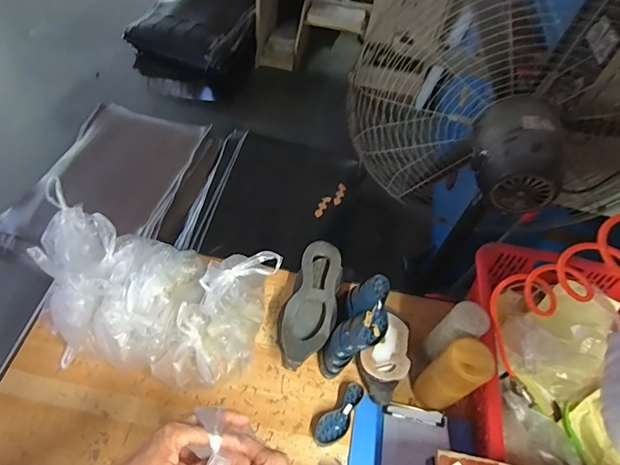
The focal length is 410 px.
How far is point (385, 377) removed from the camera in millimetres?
827

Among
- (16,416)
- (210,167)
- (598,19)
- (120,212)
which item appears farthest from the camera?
(210,167)

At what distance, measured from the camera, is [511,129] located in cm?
77.0

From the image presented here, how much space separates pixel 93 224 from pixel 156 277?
0.701 feet

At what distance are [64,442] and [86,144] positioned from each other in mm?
1584

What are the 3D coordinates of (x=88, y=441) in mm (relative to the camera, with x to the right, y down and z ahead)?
(-417, 391, 719)

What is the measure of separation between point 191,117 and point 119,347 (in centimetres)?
207.0

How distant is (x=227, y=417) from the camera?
18.98 inches

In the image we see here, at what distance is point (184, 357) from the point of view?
2.549 ft

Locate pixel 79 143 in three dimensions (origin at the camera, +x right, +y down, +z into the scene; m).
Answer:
(-1.149, -0.443, 1.915)

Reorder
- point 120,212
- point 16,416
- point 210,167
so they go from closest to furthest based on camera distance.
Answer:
1. point 16,416
2. point 120,212
3. point 210,167

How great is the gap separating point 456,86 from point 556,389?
636mm

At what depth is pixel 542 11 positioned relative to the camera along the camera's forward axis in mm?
1375

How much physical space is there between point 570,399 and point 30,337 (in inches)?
43.36

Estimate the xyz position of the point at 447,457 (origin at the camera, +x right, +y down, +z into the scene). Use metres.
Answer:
(0.194, 0.324, 0.608)

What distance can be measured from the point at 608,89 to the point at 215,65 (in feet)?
6.550

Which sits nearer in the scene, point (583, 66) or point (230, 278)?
point (230, 278)

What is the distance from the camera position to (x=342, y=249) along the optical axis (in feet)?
6.896

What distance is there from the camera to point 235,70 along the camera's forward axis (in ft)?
7.859

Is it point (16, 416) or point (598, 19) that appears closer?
point (16, 416)

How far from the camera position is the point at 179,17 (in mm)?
2473

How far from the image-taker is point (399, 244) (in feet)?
6.883

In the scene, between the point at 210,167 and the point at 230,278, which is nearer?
the point at 230,278
